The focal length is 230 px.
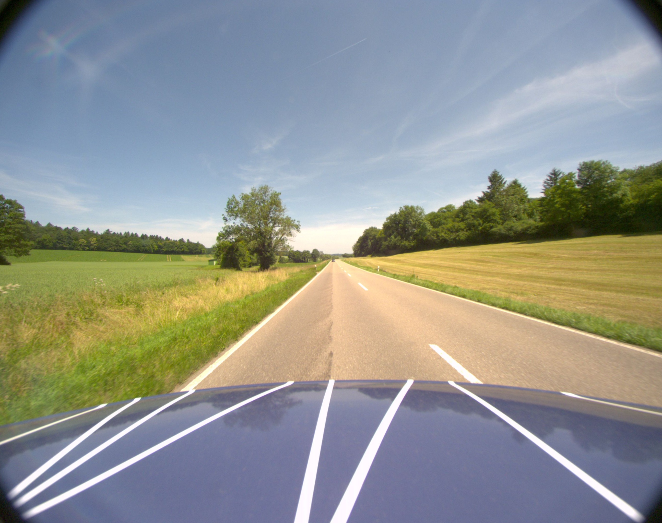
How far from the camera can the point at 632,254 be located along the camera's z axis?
1186 inches

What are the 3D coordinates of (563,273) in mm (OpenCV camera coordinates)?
(24995, 1018, 25186)

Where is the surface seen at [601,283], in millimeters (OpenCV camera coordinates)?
(21457, 1557, 18552)

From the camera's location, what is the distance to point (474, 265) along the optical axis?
40.7m

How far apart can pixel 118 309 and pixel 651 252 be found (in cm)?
5338

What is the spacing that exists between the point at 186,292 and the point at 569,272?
1449 inches

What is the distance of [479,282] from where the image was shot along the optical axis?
74.4 feet

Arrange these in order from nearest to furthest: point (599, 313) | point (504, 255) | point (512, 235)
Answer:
point (599, 313) < point (504, 255) < point (512, 235)

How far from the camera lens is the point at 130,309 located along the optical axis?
31.5ft

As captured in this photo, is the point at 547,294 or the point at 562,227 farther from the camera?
the point at 562,227

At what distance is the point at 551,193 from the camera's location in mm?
56891

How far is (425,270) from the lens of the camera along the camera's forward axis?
39.2 m

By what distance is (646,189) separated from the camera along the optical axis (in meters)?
46.1

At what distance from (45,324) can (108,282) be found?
12457 mm

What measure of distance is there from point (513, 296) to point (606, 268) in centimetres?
2208

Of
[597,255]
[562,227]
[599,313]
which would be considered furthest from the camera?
[562,227]

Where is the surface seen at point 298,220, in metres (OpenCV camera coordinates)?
(-8.80, -11.44, 60.85)

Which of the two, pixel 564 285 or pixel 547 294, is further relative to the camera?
pixel 564 285

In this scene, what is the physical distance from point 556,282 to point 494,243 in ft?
202

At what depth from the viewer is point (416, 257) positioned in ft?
227

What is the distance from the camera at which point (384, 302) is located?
898 cm

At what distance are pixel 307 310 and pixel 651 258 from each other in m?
41.4

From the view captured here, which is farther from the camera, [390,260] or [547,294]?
[390,260]
